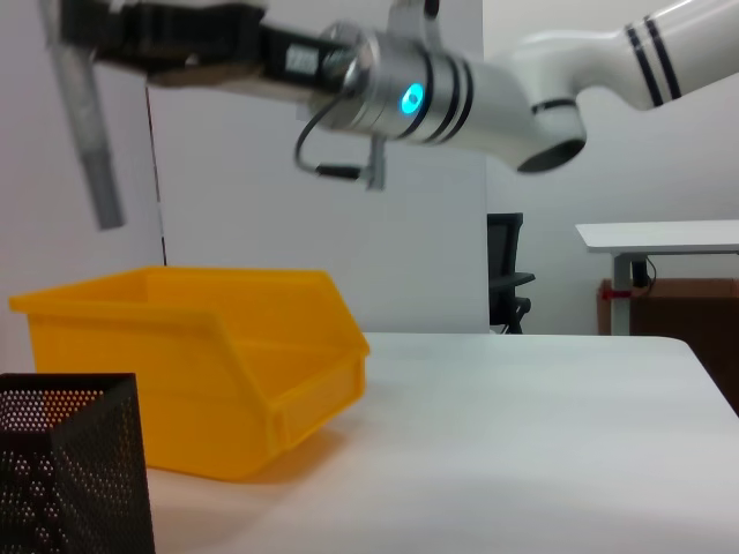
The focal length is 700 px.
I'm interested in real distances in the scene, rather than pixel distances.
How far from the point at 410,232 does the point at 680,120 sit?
2.04 m

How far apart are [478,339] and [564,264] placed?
1.99 meters

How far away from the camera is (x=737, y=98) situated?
2.45 metres

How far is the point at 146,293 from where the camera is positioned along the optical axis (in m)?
0.62

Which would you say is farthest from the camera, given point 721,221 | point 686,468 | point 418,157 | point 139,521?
point 721,221

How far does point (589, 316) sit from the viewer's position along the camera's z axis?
2.68m

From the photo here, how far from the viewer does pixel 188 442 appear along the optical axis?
466mm

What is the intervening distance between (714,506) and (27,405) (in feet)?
1.23

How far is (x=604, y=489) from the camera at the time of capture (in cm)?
42.9

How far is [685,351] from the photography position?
697mm

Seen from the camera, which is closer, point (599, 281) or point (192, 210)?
point (192, 210)

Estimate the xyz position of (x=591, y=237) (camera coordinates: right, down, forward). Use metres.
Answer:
(0.710, -0.134, 2.182)

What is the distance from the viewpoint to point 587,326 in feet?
8.81

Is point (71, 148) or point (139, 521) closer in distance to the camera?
point (139, 521)

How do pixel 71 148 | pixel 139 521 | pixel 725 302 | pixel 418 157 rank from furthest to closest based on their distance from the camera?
pixel 725 302, pixel 418 157, pixel 71 148, pixel 139 521

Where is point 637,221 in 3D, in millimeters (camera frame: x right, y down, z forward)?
(1004, -216, 2576)

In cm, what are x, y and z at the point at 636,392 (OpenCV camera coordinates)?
(22.8, 9.3, 58.7)

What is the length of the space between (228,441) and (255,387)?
0.162 feet

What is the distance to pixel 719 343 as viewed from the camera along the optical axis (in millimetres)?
2182

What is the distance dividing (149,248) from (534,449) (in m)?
0.54

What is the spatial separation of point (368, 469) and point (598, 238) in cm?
183.5

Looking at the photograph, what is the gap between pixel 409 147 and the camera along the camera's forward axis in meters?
0.80

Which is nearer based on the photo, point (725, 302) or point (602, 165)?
point (725, 302)
